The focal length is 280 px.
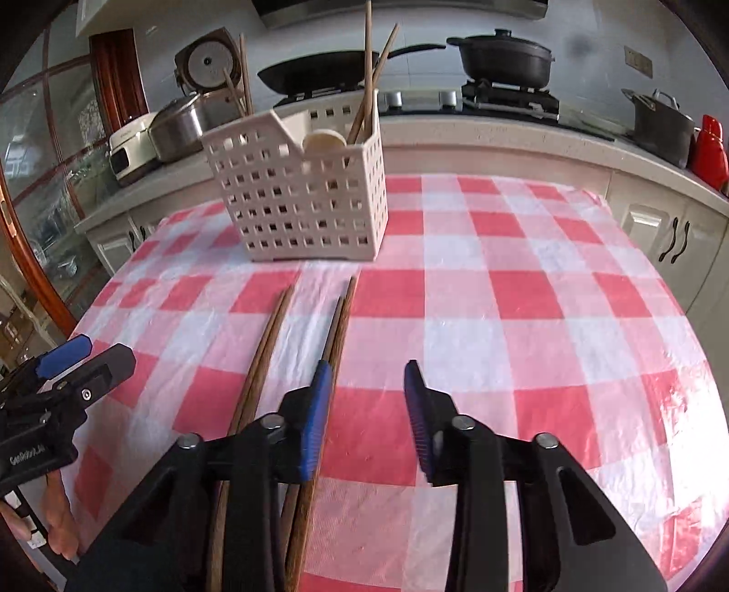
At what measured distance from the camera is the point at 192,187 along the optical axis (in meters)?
0.470

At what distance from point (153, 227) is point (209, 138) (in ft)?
1.877

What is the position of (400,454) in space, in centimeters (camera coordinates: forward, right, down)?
(13.3, 1.8, 8.1)

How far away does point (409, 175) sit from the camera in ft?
1.360

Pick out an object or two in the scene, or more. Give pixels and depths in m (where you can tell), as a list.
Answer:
- black pot (501, 57)
- white spoon (324, 139): 0.172 m
- red thermos (711, 150)

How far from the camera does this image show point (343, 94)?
8.41 inches

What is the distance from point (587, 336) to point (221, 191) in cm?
33.4

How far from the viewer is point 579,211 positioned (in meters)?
0.292

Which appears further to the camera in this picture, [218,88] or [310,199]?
[218,88]

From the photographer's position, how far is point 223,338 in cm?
21.1

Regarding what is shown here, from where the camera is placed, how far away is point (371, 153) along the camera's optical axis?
0.206m

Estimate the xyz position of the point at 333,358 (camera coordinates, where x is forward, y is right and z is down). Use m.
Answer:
(0.180, -0.021, 0.037)

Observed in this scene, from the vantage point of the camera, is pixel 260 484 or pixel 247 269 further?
pixel 247 269

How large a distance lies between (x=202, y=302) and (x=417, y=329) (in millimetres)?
210

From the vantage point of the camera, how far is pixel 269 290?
0.808ft

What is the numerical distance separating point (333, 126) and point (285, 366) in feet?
0.735

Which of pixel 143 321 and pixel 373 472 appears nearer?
pixel 373 472

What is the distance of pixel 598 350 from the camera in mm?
150
